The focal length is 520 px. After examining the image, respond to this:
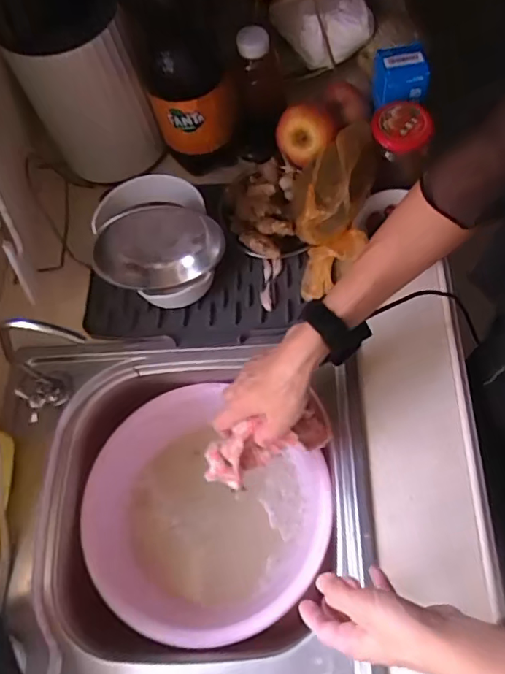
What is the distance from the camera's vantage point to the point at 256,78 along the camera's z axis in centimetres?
66.8

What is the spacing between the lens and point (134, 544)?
2.373 feet

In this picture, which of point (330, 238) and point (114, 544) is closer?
point (330, 238)

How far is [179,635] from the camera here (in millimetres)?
576

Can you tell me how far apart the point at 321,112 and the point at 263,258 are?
0.197m

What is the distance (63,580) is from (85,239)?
42.1cm

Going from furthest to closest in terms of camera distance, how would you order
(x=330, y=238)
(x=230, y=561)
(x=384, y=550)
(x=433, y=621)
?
(x=230, y=561) > (x=330, y=238) > (x=384, y=550) > (x=433, y=621)

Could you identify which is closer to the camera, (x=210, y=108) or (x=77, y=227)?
(x=210, y=108)

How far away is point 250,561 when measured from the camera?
0.687 metres

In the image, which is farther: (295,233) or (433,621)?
(295,233)

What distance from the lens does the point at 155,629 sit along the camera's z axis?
58.4 cm

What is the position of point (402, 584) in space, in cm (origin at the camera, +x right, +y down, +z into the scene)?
(15.6, 25.5, 53.0)

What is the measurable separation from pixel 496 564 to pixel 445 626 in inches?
8.05

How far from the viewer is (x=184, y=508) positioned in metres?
0.697

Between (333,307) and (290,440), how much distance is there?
14.4cm

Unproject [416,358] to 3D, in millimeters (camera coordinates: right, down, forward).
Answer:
(198, 26, 614)

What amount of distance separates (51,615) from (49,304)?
34.5cm

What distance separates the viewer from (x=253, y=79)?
0.665 meters

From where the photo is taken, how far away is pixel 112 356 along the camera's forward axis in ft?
2.170

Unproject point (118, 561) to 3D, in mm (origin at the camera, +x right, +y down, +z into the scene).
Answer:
(-179, 306, 730)

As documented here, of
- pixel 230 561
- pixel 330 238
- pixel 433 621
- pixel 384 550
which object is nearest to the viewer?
pixel 433 621

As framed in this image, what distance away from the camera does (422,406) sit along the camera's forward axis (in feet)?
1.954

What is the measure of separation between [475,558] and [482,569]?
0.45 inches
